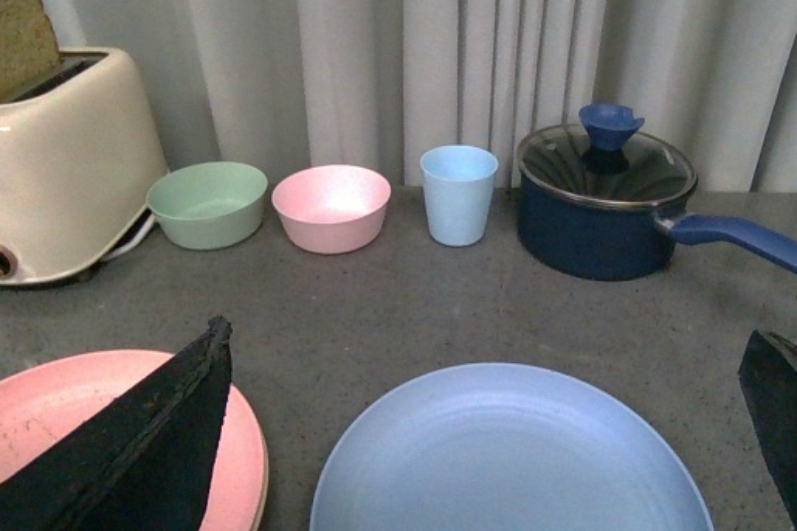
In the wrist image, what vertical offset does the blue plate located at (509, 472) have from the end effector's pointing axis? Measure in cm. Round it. 27 cm down
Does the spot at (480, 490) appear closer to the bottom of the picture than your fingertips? Yes
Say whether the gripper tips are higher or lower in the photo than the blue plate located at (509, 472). Higher
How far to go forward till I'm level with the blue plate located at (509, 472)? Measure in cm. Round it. ~18 cm
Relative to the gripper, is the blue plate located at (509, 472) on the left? No
